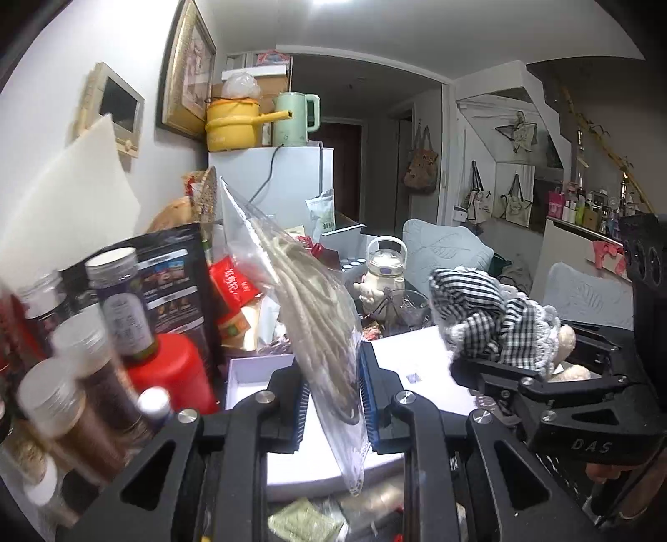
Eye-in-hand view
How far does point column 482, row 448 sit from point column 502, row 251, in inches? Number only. 99.2
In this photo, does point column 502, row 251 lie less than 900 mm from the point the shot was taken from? No
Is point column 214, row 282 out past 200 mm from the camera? Yes
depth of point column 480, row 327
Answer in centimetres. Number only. 12.0
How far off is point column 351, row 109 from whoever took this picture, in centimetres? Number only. 288.0
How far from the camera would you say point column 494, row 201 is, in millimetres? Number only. 1963
